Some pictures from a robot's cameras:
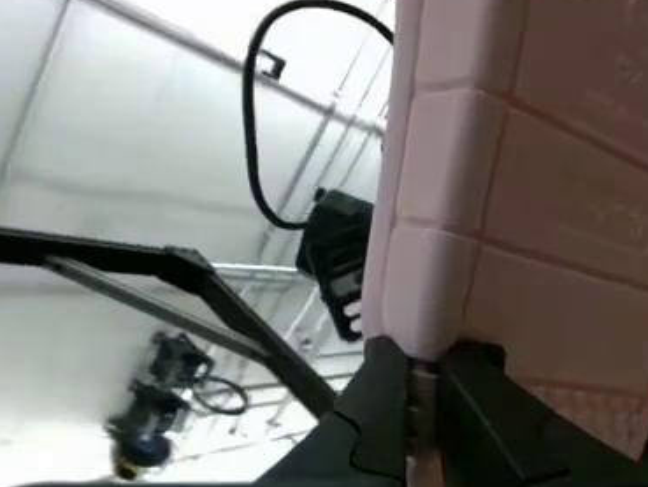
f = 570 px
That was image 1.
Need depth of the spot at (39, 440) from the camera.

Estimated at 2.67 m.

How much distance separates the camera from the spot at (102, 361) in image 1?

Approximately 2.67 m.

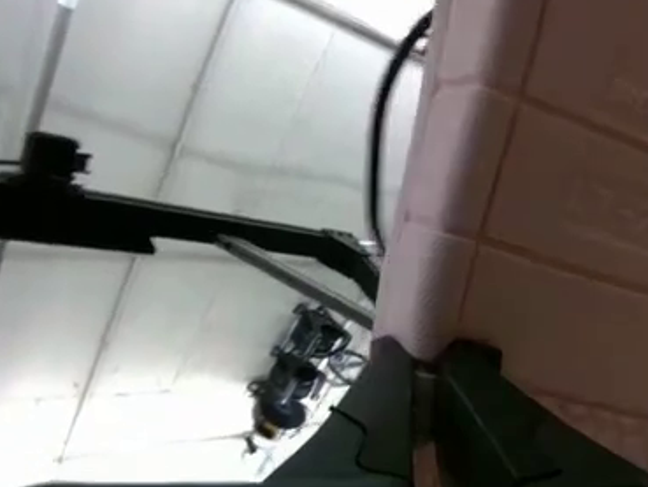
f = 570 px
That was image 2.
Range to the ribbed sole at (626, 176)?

About 0.11 m.

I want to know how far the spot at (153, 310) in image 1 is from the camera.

Its depth is about 0.73 m.

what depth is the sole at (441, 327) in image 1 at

It's about 0.10 m away.

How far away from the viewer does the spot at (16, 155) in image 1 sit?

1.97 m.

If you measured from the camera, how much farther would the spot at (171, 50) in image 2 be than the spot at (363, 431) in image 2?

Roughly 1.85 m.

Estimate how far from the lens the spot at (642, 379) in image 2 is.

Roughly 0.11 m from the viewpoint.

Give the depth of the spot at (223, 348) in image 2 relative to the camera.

It's about 2.84 m away.

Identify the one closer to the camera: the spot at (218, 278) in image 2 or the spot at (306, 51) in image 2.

The spot at (306, 51) in image 2 is in front.

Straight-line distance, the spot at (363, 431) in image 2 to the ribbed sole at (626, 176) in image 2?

They're about 0.07 m apart.

